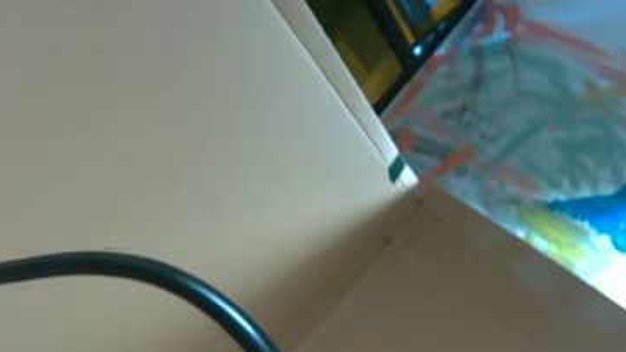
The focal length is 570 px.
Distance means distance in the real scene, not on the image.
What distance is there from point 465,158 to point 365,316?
2002mm

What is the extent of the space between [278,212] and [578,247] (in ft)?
6.698

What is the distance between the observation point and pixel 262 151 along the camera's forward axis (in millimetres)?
771

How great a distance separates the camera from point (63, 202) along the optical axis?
61.1 centimetres

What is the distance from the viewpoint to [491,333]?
949mm

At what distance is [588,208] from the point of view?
2.509m

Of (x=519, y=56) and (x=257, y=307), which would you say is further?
(x=519, y=56)

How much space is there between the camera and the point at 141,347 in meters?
0.807

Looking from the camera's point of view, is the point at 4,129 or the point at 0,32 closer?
the point at 0,32

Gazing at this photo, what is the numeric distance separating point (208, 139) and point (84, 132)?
0.155 meters

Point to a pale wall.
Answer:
[33, 91]

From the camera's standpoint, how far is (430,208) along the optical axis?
109.8 centimetres

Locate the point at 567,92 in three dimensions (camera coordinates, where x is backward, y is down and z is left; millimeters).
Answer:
(-2817, -413, -1274)

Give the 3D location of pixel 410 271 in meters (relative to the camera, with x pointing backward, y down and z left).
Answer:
(-1.058, 0.183, -0.186)

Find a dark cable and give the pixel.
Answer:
(84,266)

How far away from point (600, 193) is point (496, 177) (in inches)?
18.91

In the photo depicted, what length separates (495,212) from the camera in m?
2.707

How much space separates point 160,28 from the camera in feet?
1.930

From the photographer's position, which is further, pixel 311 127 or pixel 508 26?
pixel 508 26
